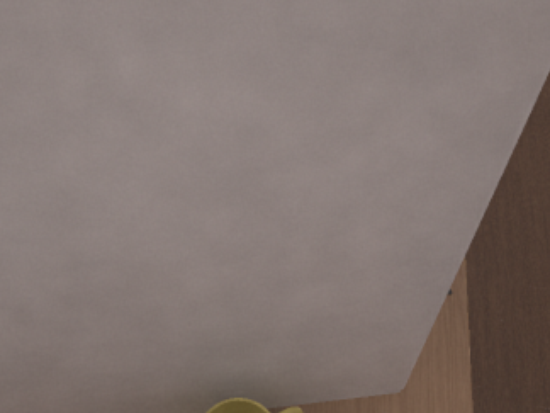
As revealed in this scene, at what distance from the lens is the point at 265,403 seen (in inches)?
30.31

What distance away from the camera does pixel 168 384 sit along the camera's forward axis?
0.68 meters

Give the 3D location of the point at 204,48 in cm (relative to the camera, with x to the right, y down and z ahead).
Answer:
(-3.4, -7.5, 31.9)

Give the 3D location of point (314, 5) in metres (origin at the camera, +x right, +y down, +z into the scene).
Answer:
(0.018, -0.091, 0.308)

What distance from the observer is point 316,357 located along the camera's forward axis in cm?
66.9

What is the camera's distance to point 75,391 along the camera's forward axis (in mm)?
664

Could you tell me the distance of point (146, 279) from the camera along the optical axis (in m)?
0.49

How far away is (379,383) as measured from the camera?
75.8cm

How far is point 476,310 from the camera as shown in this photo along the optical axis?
1.79m

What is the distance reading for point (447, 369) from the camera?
0.81 meters

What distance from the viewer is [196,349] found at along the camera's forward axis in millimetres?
613
